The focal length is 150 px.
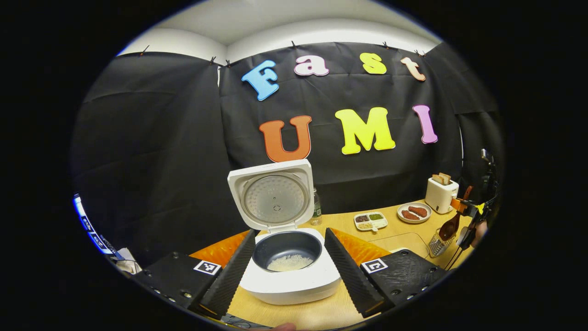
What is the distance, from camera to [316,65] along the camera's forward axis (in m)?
0.692

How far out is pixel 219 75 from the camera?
30.83 inches

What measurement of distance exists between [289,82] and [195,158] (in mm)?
741

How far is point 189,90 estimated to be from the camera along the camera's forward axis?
0.584 meters

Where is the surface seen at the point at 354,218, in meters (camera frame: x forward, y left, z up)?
(0.597, -0.286, -0.267)

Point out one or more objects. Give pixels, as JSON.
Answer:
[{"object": "wire chopstick holder", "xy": [437, 245]}, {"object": "dark wooden spoon", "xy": [449, 226]}, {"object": "bottle", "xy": [316, 207]}, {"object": "wooden table", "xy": [413, 239]}, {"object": "orange mat", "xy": [220, 248]}, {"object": "white rice cooker", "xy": [289, 280]}]

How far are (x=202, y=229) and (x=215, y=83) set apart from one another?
1.043 meters

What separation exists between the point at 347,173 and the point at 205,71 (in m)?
1.179

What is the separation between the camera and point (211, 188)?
2.387 ft

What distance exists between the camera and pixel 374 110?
2.187 feet

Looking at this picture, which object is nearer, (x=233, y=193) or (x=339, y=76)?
(x=233, y=193)

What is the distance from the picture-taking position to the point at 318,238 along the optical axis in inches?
14.05

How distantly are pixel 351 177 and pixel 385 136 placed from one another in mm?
326

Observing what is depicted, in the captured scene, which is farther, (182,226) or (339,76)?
(339,76)

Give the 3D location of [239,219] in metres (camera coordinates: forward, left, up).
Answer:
(0.850, 0.345, -0.384)

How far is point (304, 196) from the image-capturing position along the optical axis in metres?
0.398

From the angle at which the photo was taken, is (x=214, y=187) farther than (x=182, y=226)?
Yes

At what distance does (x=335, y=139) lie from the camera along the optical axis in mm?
749
